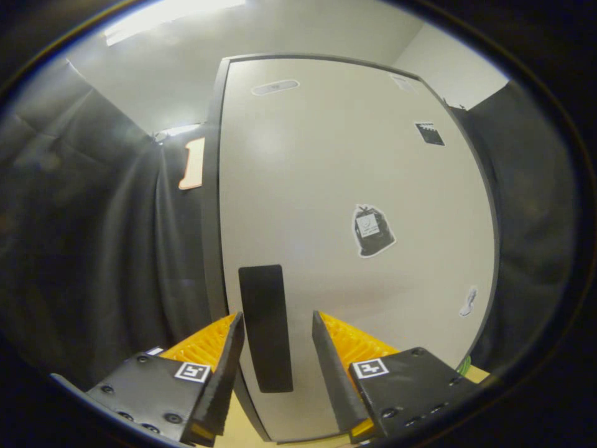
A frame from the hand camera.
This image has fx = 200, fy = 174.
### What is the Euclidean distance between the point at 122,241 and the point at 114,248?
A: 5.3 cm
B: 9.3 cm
A

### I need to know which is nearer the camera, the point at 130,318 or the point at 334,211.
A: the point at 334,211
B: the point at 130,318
A

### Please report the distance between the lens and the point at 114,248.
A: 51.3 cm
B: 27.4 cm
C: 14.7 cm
A

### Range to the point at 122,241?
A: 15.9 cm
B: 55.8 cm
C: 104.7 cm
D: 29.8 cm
B

